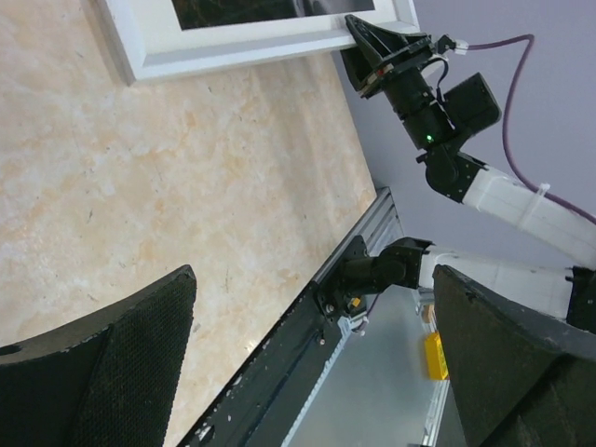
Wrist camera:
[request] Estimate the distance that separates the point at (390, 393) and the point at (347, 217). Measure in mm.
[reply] 362 millimeters
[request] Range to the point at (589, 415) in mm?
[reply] 62 millimeters
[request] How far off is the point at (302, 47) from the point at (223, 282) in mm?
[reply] 301 millimeters
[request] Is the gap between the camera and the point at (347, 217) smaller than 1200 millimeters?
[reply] yes
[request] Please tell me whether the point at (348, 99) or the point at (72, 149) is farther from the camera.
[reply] the point at (348, 99)
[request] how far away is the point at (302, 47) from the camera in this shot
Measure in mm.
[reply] 496 millimeters
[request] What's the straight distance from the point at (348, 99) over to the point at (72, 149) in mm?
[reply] 631 millimeters
